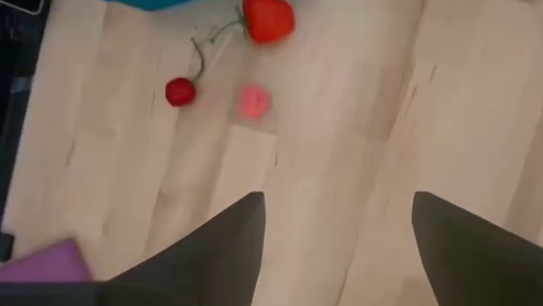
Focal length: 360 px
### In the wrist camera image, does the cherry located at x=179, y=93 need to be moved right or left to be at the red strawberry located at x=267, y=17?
right

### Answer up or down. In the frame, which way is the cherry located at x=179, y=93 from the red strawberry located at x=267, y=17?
down

